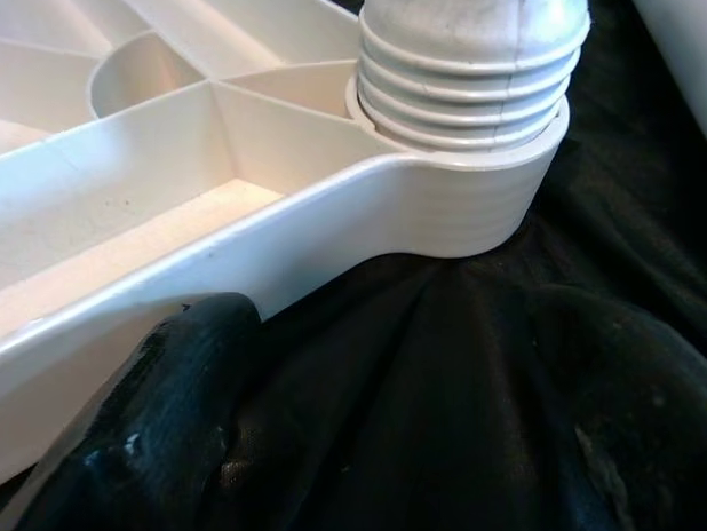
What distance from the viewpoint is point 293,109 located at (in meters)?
0.126

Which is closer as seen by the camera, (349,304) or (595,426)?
(595,426)

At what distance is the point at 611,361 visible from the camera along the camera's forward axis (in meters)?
0.072

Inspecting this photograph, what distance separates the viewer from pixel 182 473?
0.219 ft

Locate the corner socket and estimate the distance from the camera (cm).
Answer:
[477,196], 10.3 cm

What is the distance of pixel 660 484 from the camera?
0.203ft

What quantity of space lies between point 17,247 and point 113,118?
4.3cm

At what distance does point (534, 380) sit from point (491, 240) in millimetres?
42

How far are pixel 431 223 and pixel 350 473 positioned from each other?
0.060 metres

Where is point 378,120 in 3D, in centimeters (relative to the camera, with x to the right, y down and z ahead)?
(0.5, -3.2, 10.2)

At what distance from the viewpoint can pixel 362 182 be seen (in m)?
0.095

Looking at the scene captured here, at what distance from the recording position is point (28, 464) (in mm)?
85

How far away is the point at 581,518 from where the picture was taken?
78 millimetres

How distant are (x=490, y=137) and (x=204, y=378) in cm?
7.1

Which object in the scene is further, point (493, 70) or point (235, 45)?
point (235, 45)

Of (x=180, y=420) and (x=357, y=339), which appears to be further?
(x=357, y=339)

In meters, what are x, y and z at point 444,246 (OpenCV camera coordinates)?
(0.024, -0.005, 0.122)

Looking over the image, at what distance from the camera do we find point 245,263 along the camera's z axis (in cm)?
9.0
